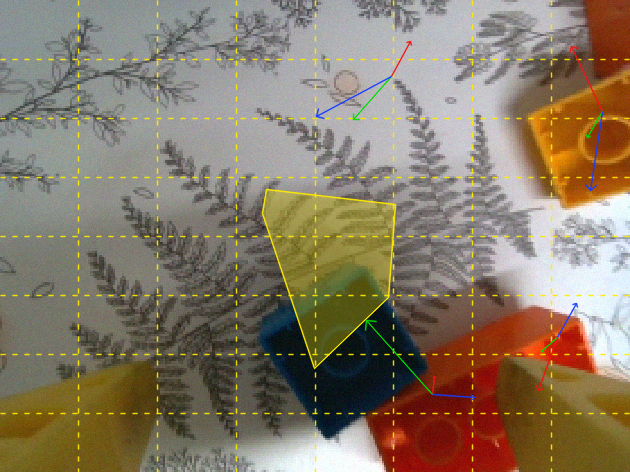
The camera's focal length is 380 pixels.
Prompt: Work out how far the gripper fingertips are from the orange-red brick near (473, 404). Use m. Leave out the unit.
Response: 0.042

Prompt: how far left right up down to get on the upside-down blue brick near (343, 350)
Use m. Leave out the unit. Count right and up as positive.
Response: [0.005, 0.002]

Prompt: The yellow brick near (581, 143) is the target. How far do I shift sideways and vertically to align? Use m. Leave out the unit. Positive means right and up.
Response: [0.075, 0.048]

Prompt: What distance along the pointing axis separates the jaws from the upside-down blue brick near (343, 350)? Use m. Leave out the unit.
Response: 0.007

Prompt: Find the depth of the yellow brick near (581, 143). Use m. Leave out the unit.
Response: 0.111

